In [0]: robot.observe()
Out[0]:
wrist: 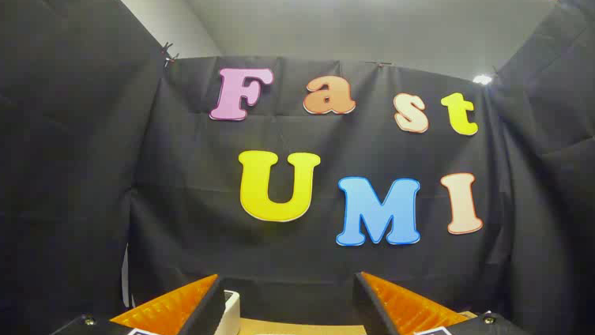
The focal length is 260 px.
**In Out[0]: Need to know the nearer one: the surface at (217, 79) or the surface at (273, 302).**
the surface at (273, 302)

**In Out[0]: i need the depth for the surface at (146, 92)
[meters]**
0.979 m

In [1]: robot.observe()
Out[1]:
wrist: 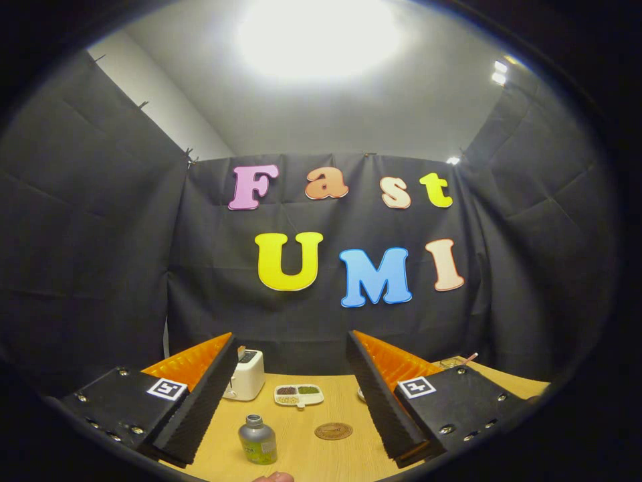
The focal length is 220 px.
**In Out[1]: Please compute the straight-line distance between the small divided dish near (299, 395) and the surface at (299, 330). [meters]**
0.330 m

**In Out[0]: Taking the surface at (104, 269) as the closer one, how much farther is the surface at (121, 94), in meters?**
0.163 m

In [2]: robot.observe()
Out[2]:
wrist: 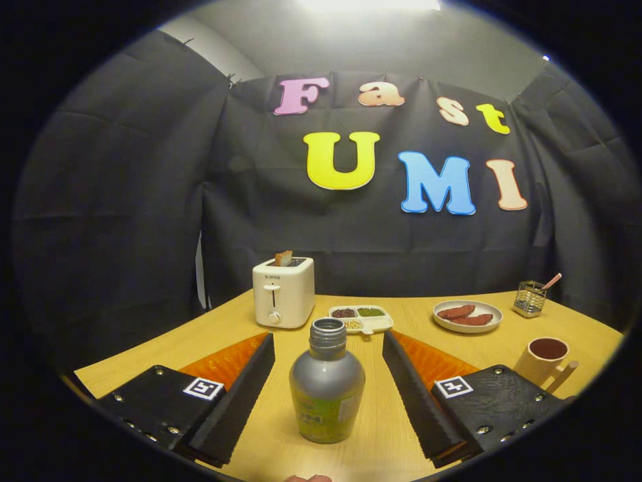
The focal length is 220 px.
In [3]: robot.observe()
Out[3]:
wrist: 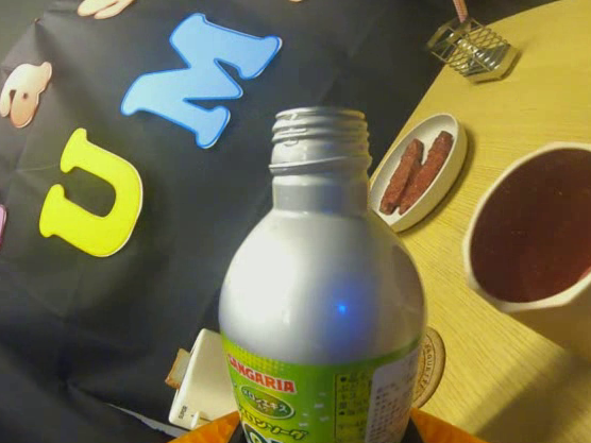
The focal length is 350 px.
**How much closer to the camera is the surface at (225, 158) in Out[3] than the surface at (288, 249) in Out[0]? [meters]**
0.126 m

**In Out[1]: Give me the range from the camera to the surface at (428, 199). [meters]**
1.131 m

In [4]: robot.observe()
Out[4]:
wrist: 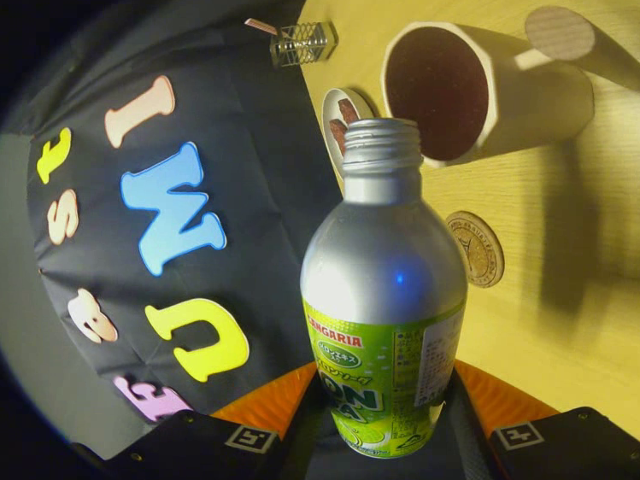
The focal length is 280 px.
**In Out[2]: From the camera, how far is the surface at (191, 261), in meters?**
0.758 m

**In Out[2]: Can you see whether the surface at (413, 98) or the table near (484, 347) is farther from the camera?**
the surface at (413, 98)

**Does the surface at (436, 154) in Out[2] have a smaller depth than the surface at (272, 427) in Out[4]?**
no

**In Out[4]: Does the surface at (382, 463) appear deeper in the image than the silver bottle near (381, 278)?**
yes

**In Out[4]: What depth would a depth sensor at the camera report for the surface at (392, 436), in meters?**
0.098 m

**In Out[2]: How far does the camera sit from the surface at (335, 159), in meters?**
0.795 m

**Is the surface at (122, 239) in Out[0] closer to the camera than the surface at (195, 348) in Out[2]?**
no

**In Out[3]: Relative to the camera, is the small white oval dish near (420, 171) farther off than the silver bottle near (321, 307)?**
yes

